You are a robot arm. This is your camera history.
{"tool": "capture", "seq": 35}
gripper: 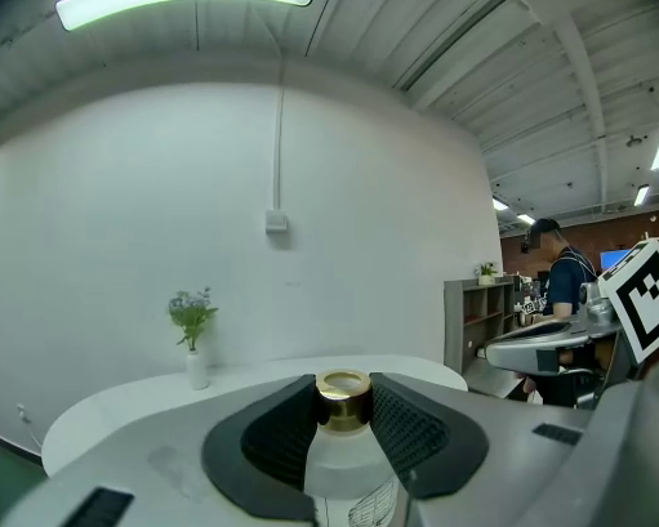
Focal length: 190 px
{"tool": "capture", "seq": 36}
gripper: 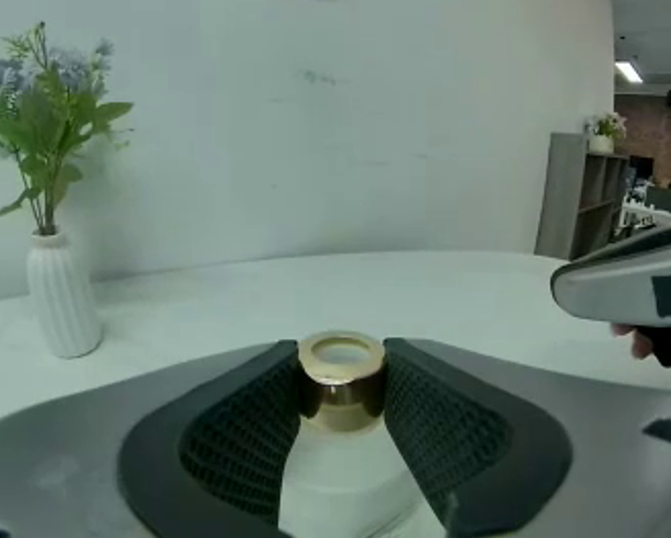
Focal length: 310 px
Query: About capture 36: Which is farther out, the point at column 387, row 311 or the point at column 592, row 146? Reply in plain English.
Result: The point at column 592, row 146, it's more distant.
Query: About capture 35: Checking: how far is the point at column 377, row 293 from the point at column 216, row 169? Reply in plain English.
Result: 901 millimeters
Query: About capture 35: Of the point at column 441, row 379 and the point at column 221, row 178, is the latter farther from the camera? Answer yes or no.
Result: Yes.
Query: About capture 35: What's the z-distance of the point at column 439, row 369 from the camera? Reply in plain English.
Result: About 530 millimeters.
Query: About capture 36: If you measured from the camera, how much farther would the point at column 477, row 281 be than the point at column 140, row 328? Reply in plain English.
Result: Around 154 millimeters deeper.
